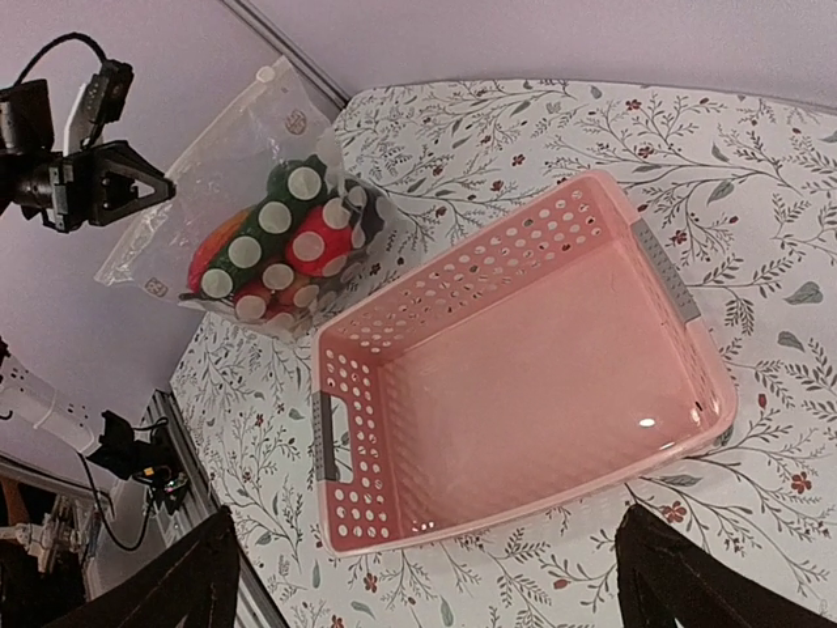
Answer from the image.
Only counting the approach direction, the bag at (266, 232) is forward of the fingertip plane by 0.33 meters.
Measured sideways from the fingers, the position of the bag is 0.14 meters left.
